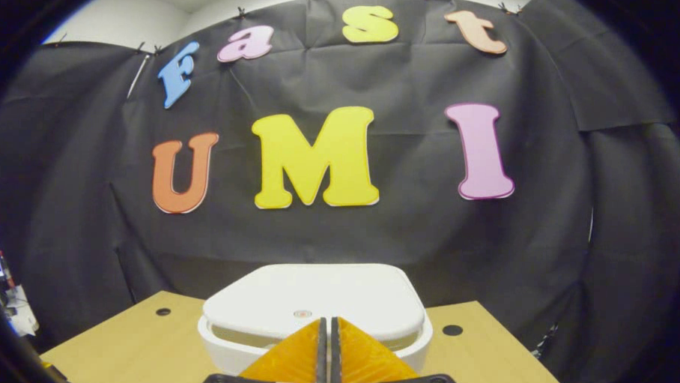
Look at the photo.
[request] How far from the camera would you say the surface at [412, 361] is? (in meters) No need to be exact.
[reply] approx. 0.12 meters
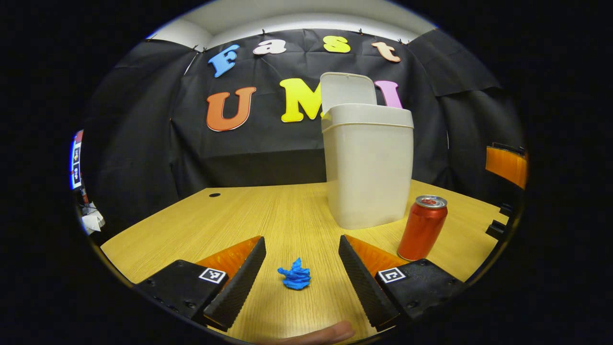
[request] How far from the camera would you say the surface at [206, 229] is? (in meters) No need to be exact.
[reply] approx. 0.28 meters
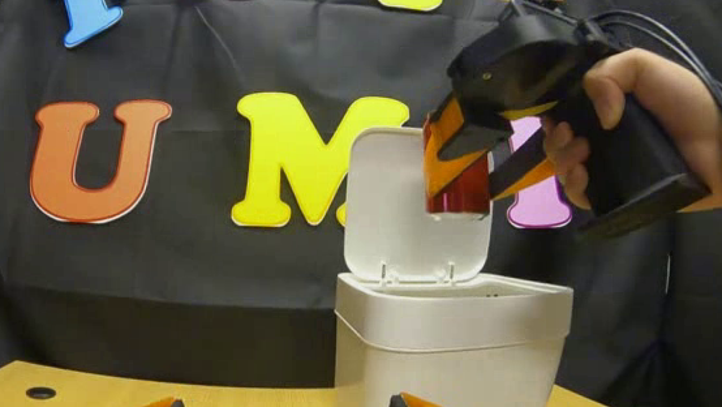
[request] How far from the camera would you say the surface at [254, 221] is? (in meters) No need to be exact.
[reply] approx. 0.72 meters
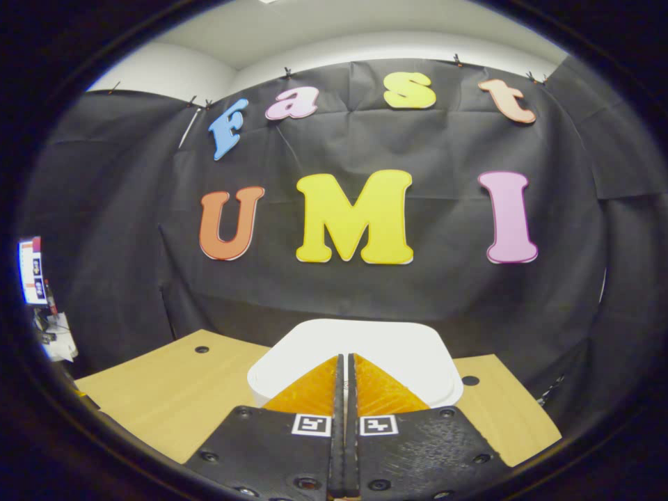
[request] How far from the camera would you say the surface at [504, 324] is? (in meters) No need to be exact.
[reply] approx. 0.49 meters
